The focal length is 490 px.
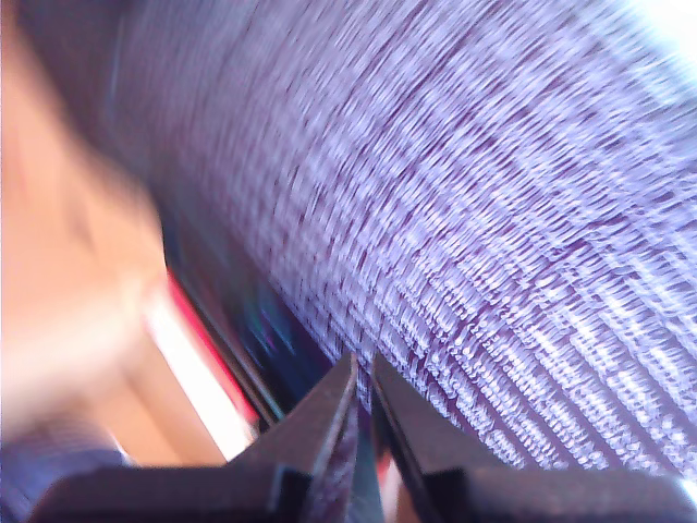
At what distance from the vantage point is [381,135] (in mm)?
201

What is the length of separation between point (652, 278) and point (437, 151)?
0.086 meters

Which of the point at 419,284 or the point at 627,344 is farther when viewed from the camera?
the point at 419,284

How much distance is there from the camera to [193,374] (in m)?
0.309

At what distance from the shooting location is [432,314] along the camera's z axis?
0.701ft

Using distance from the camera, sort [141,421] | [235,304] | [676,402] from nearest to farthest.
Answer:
1. [676,402]
2. [235,304]
3. [141,421]

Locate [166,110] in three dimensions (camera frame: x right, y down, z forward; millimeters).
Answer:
(-103, -82, 271)

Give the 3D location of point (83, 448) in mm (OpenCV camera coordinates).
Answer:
(-159, 110, 292)

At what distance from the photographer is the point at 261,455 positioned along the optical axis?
0.081 meters

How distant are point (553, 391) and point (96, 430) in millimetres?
303

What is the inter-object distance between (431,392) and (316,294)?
0.239 ft

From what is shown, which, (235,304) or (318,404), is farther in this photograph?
(235,304)

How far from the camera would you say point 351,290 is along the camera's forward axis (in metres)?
0.235

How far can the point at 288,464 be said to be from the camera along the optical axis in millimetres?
79

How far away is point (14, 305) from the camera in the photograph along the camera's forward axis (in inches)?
10.50

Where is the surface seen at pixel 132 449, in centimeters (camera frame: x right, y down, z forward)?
(-15.6, 13.2, 35.0)

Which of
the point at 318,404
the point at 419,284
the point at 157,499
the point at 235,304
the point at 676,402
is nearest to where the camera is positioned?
the point at 157,499

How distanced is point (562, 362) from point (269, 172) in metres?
0.154

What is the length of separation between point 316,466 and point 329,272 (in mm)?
163

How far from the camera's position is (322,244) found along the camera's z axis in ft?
0.774

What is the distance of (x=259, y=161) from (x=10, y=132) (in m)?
0.261

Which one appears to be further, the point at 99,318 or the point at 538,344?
the point at 99,318

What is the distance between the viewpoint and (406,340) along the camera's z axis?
0.226m
